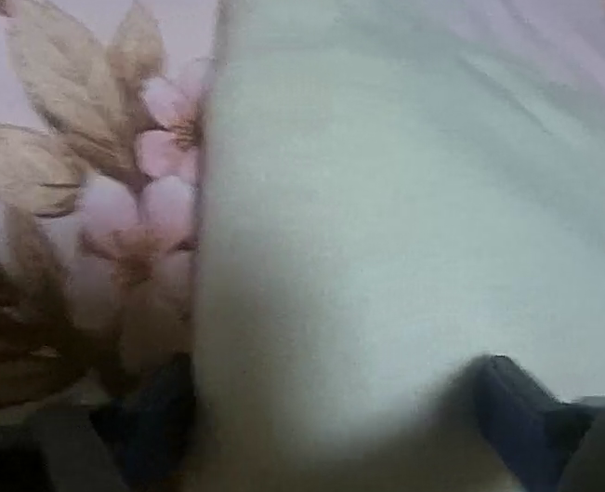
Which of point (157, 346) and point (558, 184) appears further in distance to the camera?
point (558, 184)

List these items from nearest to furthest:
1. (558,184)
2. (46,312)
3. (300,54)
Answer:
(46,312), (300,54), (558,184)

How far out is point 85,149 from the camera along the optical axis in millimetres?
161

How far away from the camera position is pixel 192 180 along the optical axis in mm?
175

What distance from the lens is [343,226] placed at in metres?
0.152

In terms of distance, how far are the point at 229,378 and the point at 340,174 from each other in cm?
5.2

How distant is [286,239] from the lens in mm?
151

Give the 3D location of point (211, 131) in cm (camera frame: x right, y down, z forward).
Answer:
(-2.4, -3.0, 17.8)

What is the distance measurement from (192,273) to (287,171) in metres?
0.033

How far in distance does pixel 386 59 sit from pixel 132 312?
9.1 cm

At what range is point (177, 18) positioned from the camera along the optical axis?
0.193m

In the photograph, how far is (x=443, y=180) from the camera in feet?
0.543

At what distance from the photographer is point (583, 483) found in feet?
0.252

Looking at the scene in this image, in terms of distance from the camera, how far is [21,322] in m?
0.139

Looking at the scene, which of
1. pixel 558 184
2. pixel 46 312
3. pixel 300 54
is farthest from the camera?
pixel 558 184

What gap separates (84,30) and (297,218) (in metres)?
0.080

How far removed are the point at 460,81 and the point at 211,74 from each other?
72mm

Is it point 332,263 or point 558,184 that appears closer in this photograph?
point 332,263

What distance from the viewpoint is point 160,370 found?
0.147 meters

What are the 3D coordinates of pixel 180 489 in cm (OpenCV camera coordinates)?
(-2.5, 4.9, 13.1)

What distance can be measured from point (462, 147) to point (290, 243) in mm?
56

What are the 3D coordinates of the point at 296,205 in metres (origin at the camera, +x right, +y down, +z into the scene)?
(-0.001, -0.009, 0.154)

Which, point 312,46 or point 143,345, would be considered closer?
point 143,345
